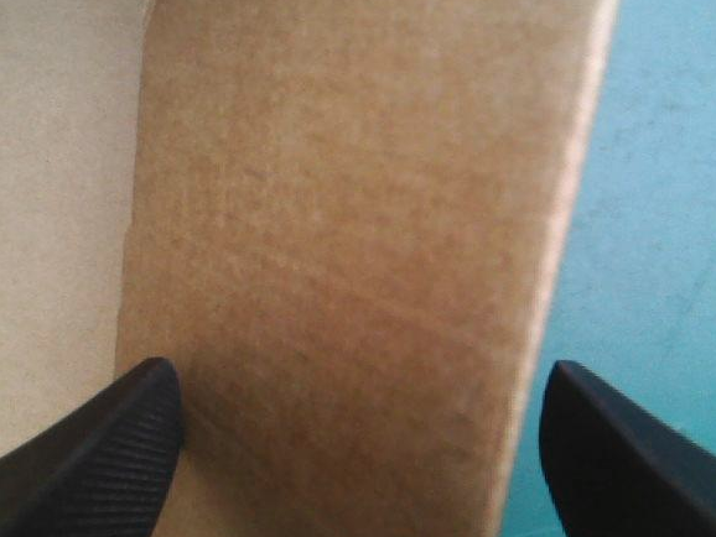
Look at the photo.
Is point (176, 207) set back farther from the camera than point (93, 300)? nope
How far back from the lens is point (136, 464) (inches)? 4.0 in
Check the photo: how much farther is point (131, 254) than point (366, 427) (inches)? 3.3 in
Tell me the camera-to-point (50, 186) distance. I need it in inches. 6.9 in
